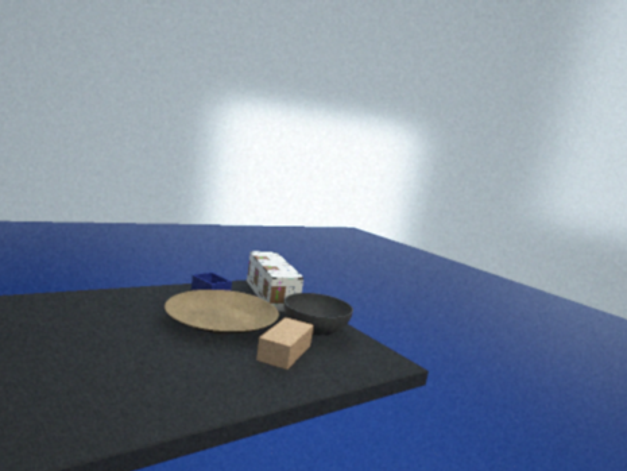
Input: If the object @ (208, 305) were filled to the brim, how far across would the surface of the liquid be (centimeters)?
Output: 20.1
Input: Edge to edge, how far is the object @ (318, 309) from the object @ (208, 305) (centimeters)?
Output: 1.3
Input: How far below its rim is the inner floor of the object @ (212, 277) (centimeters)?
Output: 3.3
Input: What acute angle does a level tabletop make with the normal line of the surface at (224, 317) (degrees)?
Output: 90
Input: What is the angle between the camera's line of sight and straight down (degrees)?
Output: 79
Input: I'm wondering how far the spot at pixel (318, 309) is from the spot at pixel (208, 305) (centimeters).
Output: 22.4
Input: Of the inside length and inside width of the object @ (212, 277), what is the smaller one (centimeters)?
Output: 4.8
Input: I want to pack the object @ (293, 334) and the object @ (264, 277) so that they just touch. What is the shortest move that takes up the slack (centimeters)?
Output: 13.3
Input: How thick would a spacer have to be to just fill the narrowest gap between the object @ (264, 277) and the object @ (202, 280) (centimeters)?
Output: 6.2
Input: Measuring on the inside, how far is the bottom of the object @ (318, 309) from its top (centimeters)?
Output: 4.3
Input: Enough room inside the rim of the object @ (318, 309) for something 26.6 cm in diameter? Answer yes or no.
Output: No
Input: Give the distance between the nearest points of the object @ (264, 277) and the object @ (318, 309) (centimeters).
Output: 1.7
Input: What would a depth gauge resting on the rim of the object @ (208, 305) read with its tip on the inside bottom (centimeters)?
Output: 2.2
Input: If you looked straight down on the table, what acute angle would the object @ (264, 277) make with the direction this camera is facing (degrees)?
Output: 22
